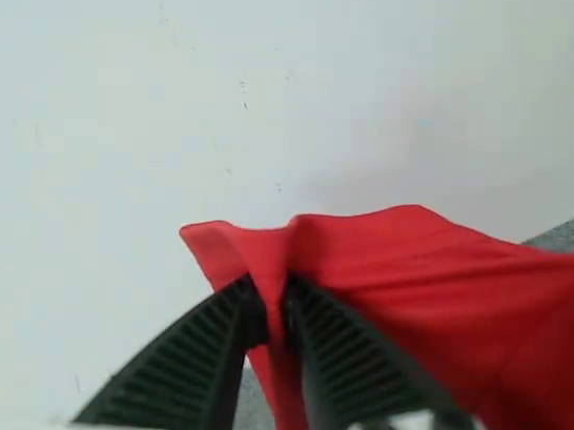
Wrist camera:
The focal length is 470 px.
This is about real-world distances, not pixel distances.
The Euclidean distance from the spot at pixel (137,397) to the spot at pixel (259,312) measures 44 millimetres.
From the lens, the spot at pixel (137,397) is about 86 millimetres away.
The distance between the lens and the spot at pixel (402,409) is 81 millimetres.
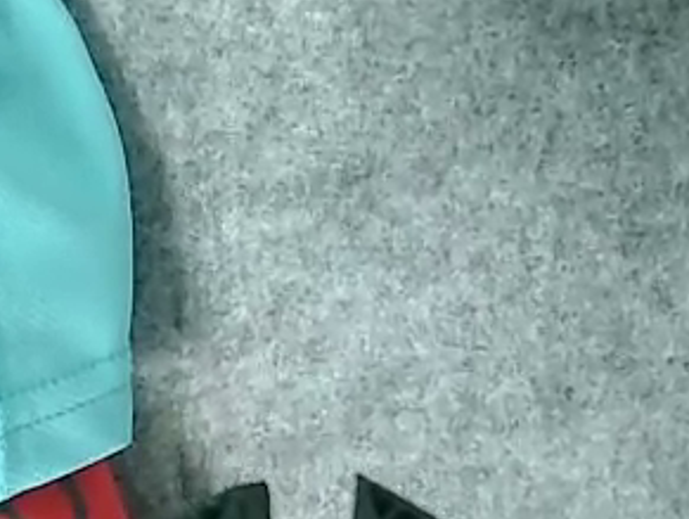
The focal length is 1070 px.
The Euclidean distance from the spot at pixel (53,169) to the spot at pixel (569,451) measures 127 millimetres.
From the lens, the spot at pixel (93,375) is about 201 millimetres away.
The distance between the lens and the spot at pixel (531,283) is 235 millimetres.
